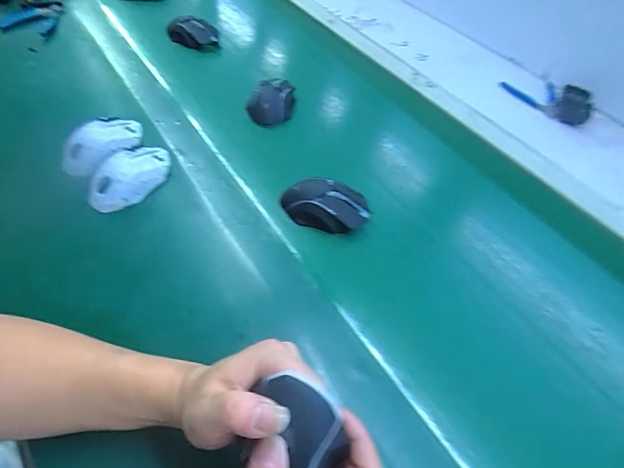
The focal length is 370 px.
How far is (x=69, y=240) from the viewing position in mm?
442

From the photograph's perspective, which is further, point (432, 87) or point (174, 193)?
point (432, 87)

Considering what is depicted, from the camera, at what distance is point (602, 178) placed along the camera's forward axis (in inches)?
23.81

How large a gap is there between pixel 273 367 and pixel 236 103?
1.587 feet

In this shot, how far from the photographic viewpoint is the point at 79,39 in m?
0.724

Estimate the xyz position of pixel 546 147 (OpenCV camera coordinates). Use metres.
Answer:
(0.401, -0.148, 0.640)

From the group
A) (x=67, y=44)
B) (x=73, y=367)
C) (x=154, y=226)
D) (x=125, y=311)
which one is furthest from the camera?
(x=67, y=44)

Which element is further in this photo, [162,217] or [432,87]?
[432,87]

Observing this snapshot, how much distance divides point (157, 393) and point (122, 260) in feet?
0.665

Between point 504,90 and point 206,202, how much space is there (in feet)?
2.074

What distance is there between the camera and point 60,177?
506mm

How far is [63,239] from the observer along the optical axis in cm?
44.2

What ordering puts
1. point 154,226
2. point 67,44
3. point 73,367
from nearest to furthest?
point 73,367, point 154,226, point 67,44

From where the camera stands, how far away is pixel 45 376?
0.945 ft

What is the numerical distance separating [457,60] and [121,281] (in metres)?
0.771

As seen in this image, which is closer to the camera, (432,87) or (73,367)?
(73,367)

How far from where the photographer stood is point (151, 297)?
40.4cm

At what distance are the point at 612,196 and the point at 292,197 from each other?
1.632 feet

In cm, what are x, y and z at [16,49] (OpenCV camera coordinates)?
(-54.4, -34.0, 68.9)

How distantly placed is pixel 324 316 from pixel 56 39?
75.2 cm

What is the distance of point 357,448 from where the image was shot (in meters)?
0.248

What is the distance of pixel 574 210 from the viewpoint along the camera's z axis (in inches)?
21.54

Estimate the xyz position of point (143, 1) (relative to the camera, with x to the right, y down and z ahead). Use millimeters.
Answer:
(-374, -517, 834)
